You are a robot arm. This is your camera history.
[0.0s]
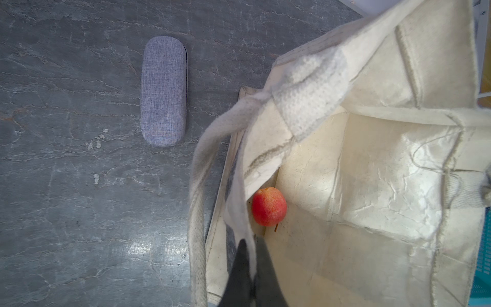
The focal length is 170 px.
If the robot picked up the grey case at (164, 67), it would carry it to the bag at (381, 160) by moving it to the right in the frame.
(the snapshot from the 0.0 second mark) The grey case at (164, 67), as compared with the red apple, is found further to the left in the image.
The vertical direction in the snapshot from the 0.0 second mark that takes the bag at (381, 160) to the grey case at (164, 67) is up.
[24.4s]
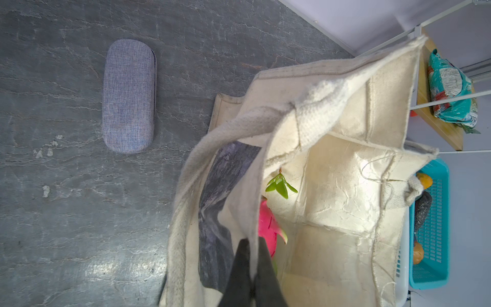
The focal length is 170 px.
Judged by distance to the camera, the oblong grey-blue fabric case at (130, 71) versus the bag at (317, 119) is farther.
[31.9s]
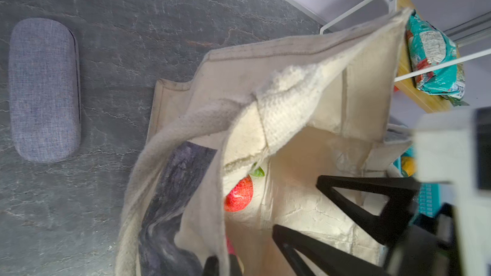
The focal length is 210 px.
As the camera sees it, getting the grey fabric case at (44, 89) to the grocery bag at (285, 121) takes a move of 22.5 cm right, 5.5 cm down and 14.6 cm back.
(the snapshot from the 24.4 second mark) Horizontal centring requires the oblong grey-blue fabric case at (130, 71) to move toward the right.
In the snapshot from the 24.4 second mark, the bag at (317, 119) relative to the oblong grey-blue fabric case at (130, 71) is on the right.
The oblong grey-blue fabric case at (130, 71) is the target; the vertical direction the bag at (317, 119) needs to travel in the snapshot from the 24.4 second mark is up.
